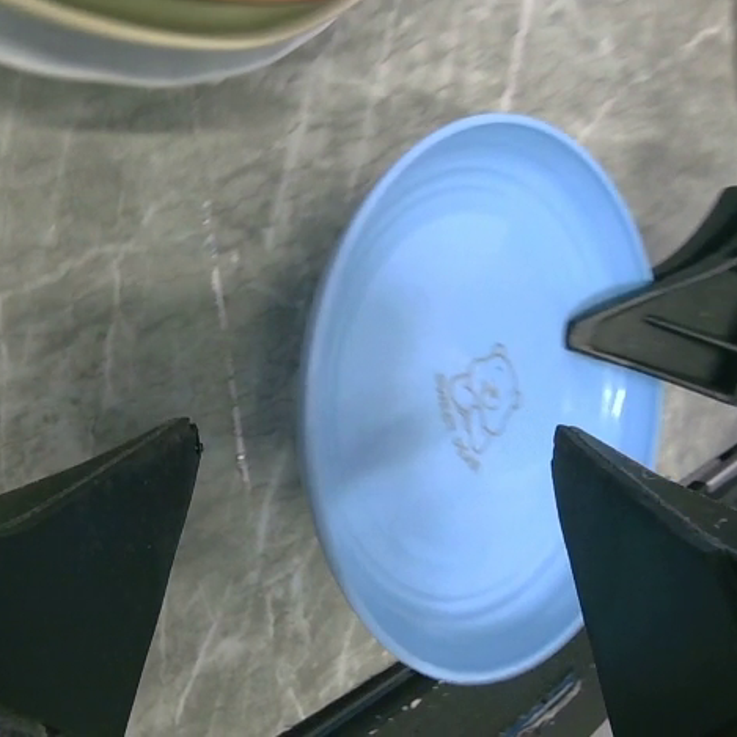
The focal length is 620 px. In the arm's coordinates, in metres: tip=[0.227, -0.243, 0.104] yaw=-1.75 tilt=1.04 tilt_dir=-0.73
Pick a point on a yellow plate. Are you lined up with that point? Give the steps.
Yellow plate: pixel (238, 29)
Where the gripper would land if lowered vertically: (211, 400)
Gap right in the image ≈ -0.024 m (as if seen from straight overhead; perspective puts the point's pixel right of the landing spot)
Gap up in the image ≈ 0.098 m
Image right, in the arm's axes = (cos(yaw), sin(yaw)) = (cos(-1.75), sin(-1.75)) = (-0.178, -0.984)
Image up, in the arm's axes = (-sin(yaw), cos(yaw)) = (0.984, -0.178)
Move = gap right × image right + gap up × image up = -0.024 × (-0.178, -0.984) + 0.098 × (0.984, -0.178) = (0.101, 0.006) m
New position = tip + move = (0.227, -0.243) + (0.101, 0.006) = (0.328, -0.237) m
Length of the move = √(0.101² + 0.006²) = 0.101 m
Lined up (within 0.02 m)? 0.101 ≥ 0.02, so no
